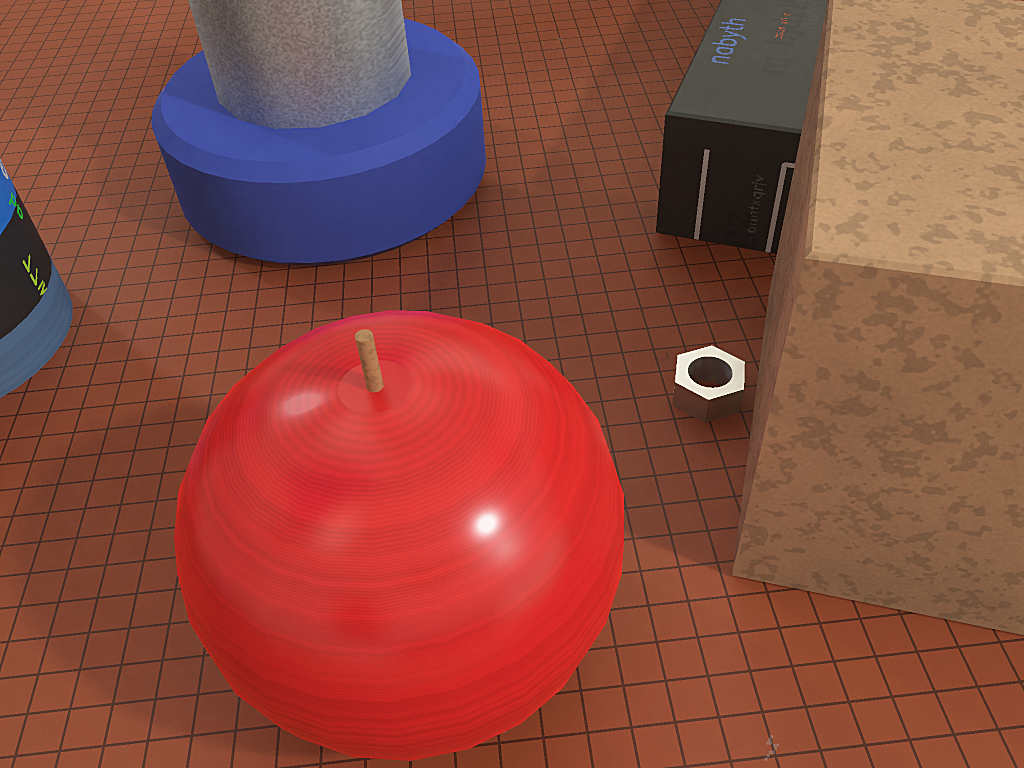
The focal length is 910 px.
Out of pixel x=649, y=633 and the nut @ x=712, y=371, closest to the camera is pixel x=649, y=633.
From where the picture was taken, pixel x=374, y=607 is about 12 centimetres away.
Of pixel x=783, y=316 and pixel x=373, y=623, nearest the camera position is pixel x=373, y=623.
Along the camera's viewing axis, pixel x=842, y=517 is 17 centimetres out.
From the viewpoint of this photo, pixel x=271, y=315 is 25 centimetres away.
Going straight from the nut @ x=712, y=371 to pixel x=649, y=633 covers 7 centimetres.
